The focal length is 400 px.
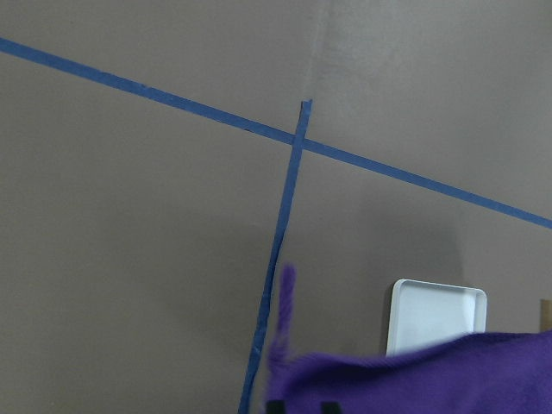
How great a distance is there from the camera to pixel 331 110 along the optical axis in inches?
14.43

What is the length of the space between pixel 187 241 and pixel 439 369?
209 millimetres

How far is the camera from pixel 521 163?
0.440 meters

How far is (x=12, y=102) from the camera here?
28.4 centimetres

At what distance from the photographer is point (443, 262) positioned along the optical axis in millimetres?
397

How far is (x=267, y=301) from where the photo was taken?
33.5 cm

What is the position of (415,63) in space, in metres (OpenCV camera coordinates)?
(0.139, -0.146, 0.401)

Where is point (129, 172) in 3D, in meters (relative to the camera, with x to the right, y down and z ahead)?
(-0.112, -0.029, 0.306)

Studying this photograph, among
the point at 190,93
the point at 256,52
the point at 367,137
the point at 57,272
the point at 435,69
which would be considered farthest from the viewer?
the point at 435,69

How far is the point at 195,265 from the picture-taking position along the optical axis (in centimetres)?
31.8

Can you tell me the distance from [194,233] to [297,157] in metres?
0.111

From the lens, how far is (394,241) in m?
0.380

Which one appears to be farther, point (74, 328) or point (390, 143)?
point (390, 143)

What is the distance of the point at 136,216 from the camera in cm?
30.6

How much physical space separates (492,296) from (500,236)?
0.206 ft

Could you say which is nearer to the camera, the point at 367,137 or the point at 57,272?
the point at 57,272

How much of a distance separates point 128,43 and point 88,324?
215 millimetres

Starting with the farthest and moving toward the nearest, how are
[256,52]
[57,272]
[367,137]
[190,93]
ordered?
[367,137]
[256,52]
[190,93]
[57,272]

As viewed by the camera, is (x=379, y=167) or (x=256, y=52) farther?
(x=379, y=167)

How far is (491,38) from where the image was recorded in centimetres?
43.7

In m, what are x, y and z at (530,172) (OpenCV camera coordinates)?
(0.281, -0.040, 0.443)

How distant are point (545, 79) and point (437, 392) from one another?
1.272 ft

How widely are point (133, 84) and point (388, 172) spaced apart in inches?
9.34
